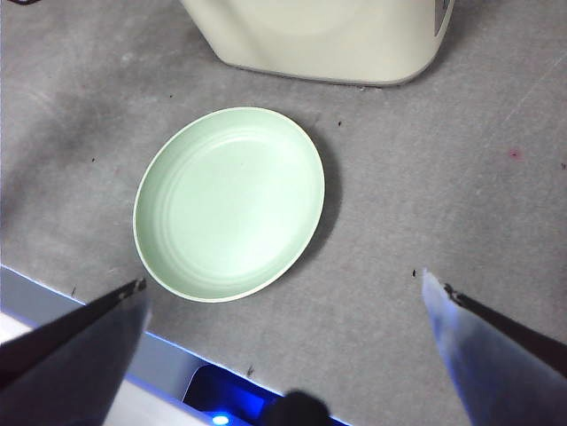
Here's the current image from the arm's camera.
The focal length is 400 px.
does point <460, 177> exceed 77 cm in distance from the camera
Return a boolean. False
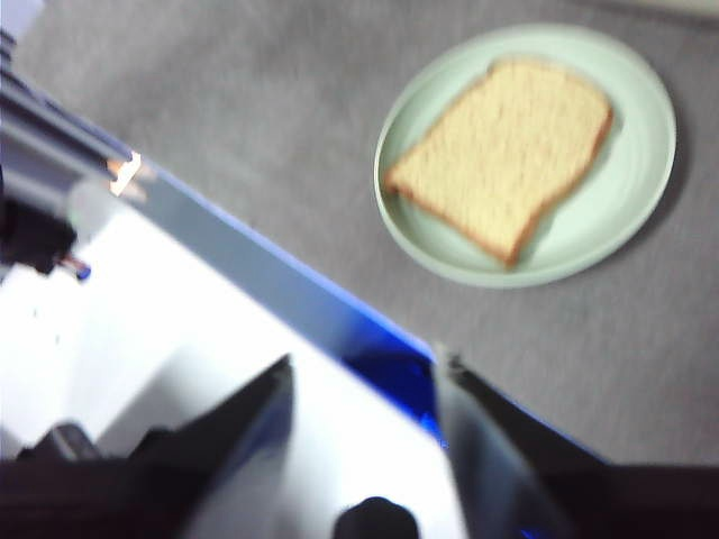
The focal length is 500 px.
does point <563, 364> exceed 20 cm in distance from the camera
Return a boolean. True
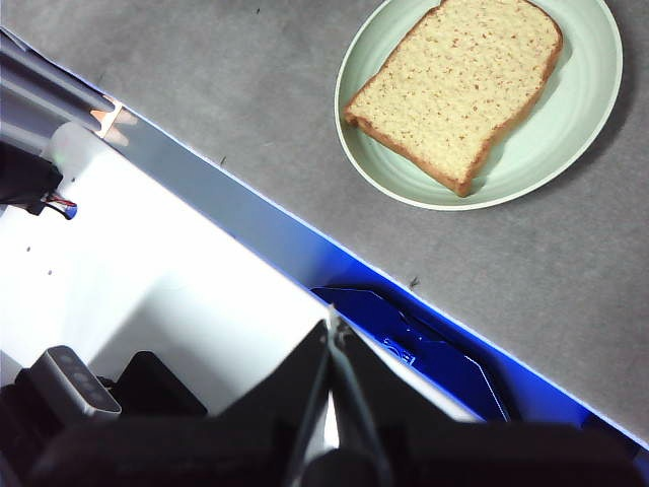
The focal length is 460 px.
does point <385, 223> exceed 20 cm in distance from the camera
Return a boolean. True
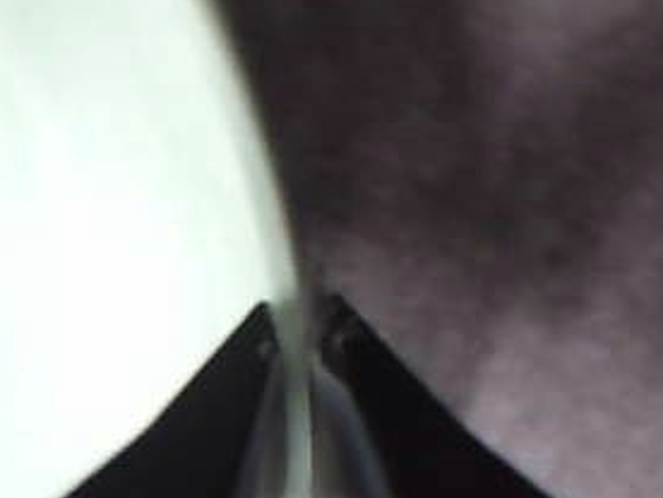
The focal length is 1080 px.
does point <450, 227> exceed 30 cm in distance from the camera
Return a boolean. False
